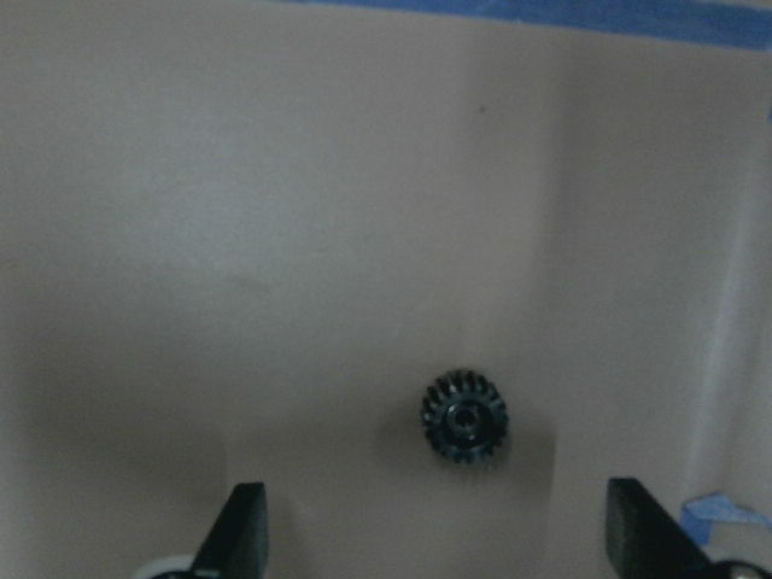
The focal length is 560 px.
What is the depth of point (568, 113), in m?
0.14
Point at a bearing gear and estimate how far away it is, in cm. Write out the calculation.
Pixel: (465, 416)
Edge pixels: (443, 376), (484, 457)
Apparent span = sqrt((484 - 443)^2 + (457 - 376)^2) = 91 px
True span ≈ 2.3 cm
Distance from the camera = focal length * true span / apparent span = 560 * 2.3 / 91 = 14.2 cm
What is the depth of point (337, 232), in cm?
14.1
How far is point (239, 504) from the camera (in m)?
0.13
